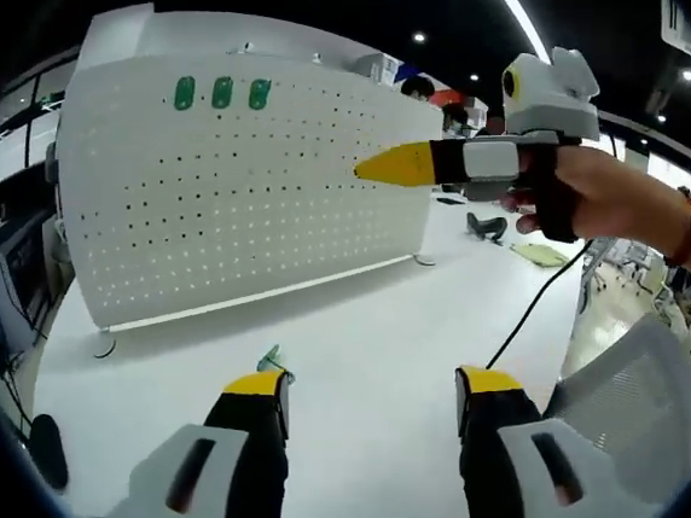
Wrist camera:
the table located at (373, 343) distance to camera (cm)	33.9
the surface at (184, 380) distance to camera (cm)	23.3
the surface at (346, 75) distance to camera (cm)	33.2
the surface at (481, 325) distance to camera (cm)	38.2
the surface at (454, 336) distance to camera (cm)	35.8
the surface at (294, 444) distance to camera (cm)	19.2
